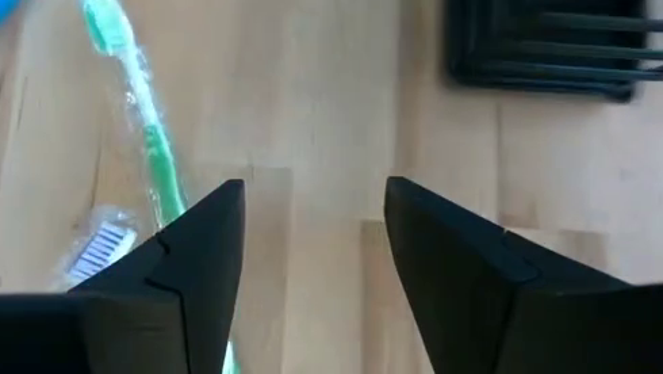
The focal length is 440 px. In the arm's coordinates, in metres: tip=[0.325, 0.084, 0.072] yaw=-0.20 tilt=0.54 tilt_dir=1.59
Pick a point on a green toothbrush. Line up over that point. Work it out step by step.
Green toothbrush: pixel (108, 22)
Going straight down, the gripper lands at: (330, 201)
Error right in the image: about -0.101 m
Error up in the image: about 0.082 m
Image right, in the arm's axes = (cos(yaw), sin(yaw)) = (cos(-0.20), sin(-0.20)) = (0.980, -0.199)
Image up, in the arm's axes = (-sin(yaw), cos(yaw)) = (0.199, 0.980)
Move = error right * image right + error up * image up = -0.101 * (0.980, -0.199) + 0.082 * (0.199, 0.980) = (-0.083, 0.100) m
New position = tip + move = (0.325, 0.084) + (-0.083, 0.100) = (0.242, 0.184) m
Distance to move = sqrt((-0.083)^2 + 0.100^2) = 0.130 m
Lined up already (within 0.02 m)? 0.130 >= 0.02, so no
